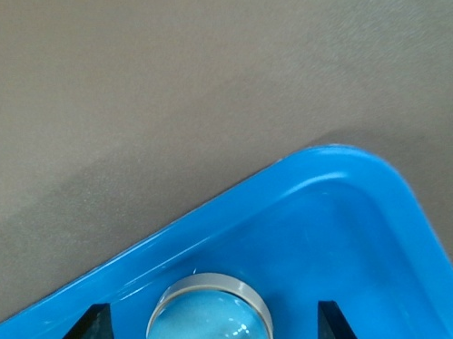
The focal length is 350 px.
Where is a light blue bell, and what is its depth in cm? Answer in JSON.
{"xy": [208, 337], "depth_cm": 15.0}
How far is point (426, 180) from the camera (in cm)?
16.9
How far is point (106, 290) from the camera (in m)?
0.159
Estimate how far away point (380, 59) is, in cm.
16.2
